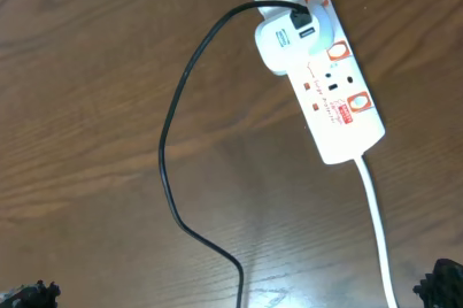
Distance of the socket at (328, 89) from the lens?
Roughly 36.4 centimeters
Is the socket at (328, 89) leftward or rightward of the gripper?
Right
